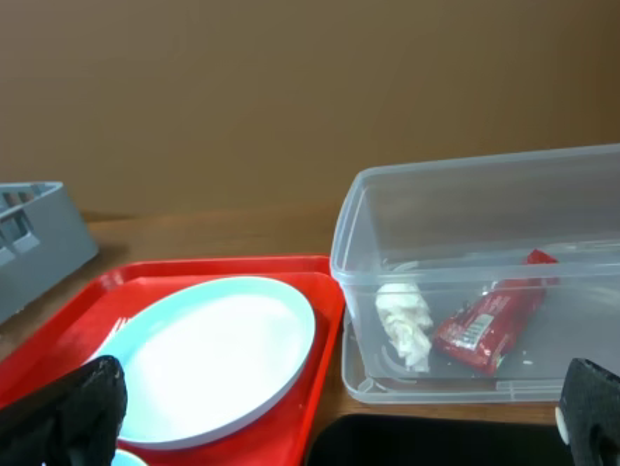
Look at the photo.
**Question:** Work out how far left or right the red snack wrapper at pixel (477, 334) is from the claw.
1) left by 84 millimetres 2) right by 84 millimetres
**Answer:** 2)

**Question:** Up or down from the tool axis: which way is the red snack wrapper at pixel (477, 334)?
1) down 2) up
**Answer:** 1)

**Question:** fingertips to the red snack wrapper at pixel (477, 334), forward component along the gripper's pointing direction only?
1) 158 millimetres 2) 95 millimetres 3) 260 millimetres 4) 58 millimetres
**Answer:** 1)

